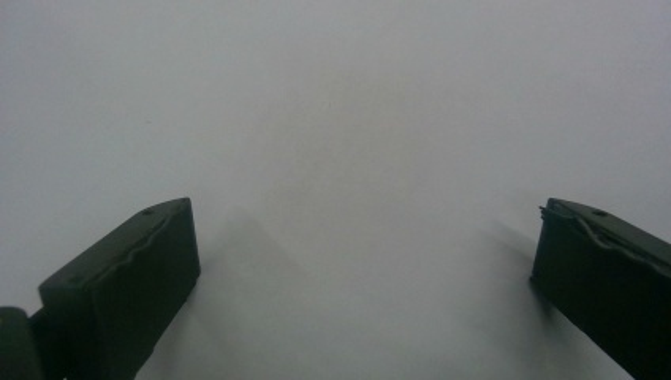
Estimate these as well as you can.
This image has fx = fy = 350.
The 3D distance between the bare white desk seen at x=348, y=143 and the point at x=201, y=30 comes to eight centimetres.
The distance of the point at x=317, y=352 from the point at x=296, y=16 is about thirteen centimetres.
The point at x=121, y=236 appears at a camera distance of seven centimetres.
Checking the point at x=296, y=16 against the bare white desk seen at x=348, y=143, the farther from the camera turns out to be the point at x=296, y=16.
